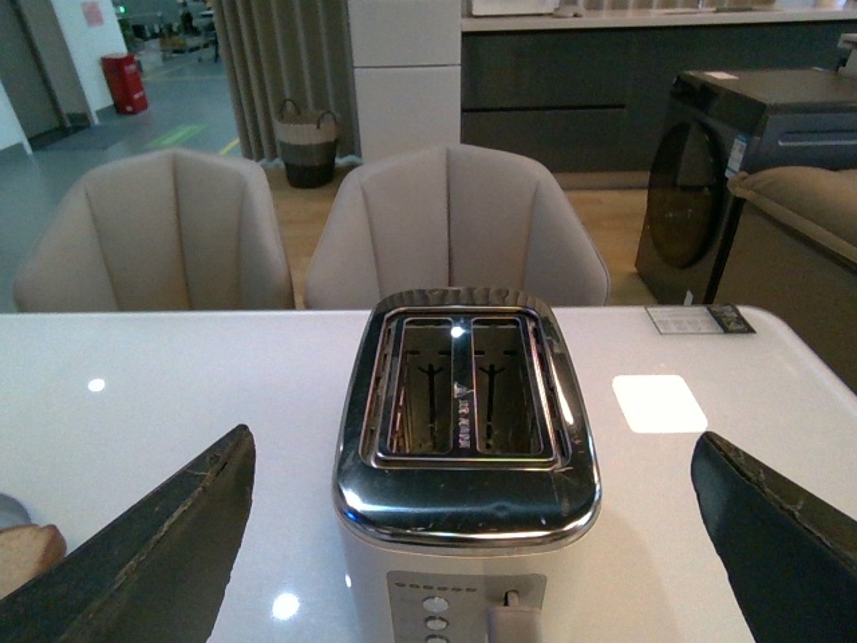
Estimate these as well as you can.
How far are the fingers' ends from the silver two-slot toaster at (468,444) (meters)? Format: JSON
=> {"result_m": 0.210}
